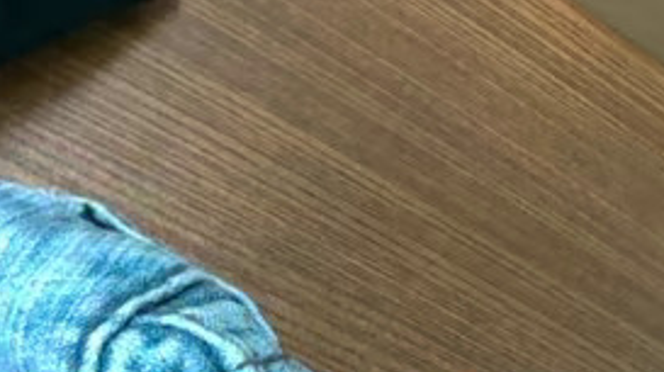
What is the true 3D distance from the spot at pixel [655, 113] to the spot at pixel [621, 365], in mm? 94 mm
I want to know how far the spot at pixel [227, 83] is from the spot at pixel [404, 307]. I need it in mm. 80 mm
So how far away from us is the spot at pixel [660, 275] in this picture, in mm? 246 mm
distance from camera to the spot at pixel [621, 365], in mm? 231 mm
Is the spot at pixel [655, 113] or is the spot at pixel [293, 307] the farther one from the camera? the spot at pixel [655, 113]
what is distance of the spot at pixel [149, 232] to the camera
I need it in mm. 214 mm
So how far away from us is the spot at pixel [404, 307] in this picture, in mm? 223 mm
Find the depth of the spot at pixel [227, 83]. I need it in mm. 235 mm
